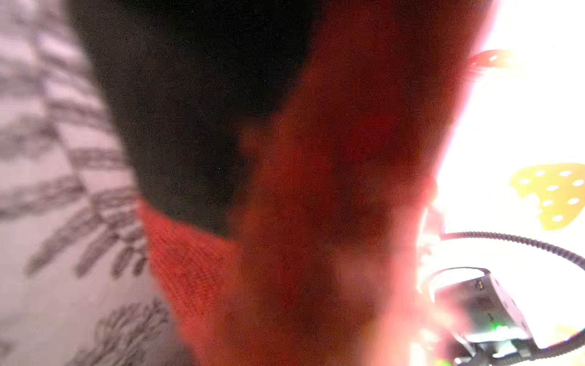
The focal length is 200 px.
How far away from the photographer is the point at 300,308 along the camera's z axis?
0.230 feet

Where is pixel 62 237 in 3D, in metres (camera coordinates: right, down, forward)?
(-0.036, 0.007, 0.033)

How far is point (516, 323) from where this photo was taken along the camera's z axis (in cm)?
18.8

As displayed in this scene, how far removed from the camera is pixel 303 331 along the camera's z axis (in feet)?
0.22

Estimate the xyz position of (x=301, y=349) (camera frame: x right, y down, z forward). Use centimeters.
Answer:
(0.5, 4.7, 6.4)

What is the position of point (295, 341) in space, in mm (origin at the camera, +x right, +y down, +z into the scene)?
(3, 45, 65)

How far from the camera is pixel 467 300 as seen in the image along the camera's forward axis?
216mm

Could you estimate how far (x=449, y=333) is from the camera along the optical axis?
0.22 meters

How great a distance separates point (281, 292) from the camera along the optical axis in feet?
0.23

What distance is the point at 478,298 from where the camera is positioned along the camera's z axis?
0.21 meters

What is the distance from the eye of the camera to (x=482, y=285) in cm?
21.3

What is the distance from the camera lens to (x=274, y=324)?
6.6 centimetres
